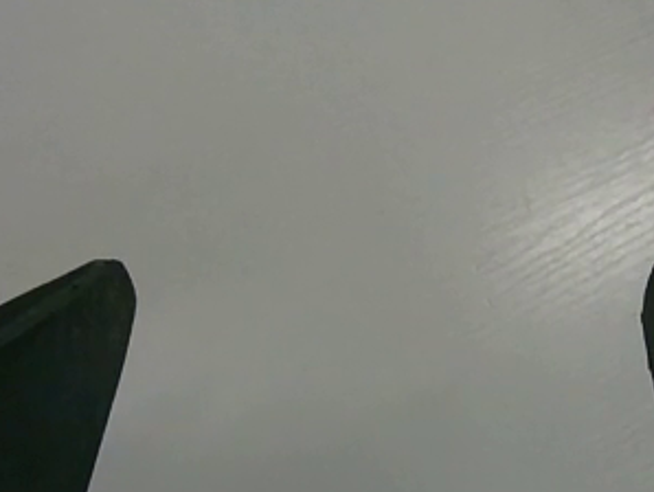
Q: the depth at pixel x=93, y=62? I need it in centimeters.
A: 41.1 centimetres
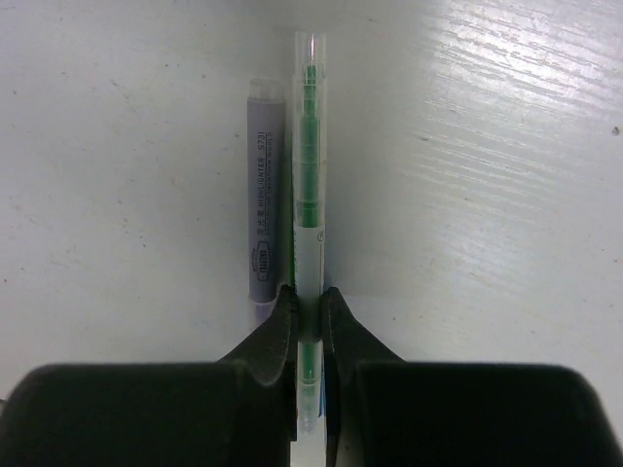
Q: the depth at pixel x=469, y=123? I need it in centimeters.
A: 11.7 centimetres
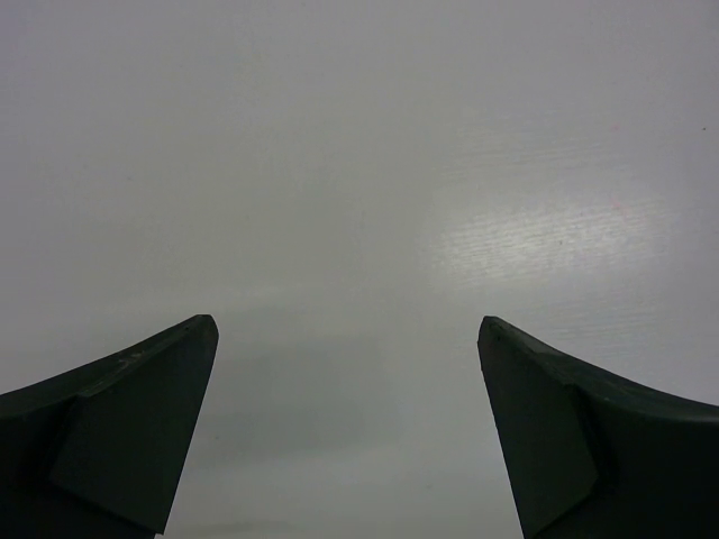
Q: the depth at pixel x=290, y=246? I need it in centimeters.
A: 32.7 centimetres
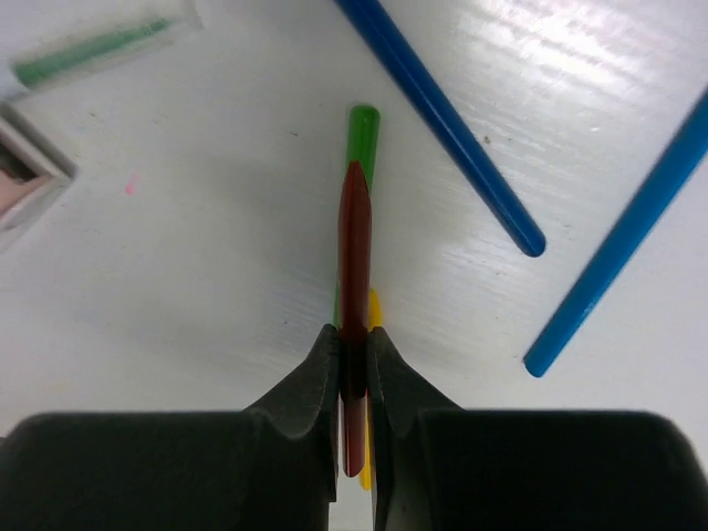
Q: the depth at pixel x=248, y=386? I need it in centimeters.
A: 19.0 centimetres
